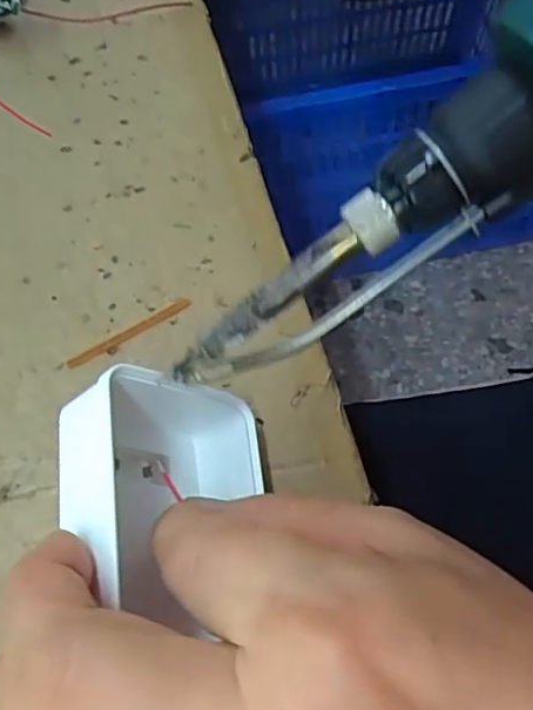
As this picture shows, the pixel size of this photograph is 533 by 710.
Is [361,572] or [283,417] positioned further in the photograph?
[283,417]

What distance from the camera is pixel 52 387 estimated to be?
22.9 centimetres

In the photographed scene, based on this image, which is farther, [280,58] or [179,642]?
[280,58]

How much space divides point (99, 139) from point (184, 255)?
69 mm

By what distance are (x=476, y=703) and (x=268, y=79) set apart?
4.466ft

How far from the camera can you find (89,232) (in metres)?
0.255

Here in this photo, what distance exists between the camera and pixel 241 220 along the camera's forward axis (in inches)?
10.03

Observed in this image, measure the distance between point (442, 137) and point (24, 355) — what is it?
158 millimetres

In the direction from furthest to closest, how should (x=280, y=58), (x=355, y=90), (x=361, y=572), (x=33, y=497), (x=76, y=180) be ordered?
(x=280, y=58), (x=355, y=90), (x=76, y=180), (x=33, y=497), (x=361, y=572)

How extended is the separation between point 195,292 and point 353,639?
0.503 ft

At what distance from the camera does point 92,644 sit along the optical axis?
0.377ft

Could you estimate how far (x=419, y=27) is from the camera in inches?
50.44

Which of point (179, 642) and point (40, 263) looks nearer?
point (179, 642)

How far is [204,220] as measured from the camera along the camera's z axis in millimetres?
255

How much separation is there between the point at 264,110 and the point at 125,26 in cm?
51.4

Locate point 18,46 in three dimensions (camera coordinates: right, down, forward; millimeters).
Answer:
(-111, -137, 302)

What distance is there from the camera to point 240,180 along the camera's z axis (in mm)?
264

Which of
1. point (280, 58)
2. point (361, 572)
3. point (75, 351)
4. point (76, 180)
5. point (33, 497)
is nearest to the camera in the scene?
point (361, 572)

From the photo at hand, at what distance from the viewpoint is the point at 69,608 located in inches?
4.79

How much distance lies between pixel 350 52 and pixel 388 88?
643mm

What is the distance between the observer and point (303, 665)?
0.109m

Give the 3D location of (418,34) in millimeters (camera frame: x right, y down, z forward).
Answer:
(287, -606, 1300)

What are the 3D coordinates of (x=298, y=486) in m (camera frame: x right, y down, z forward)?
(0.010, 0.041, 0.211)
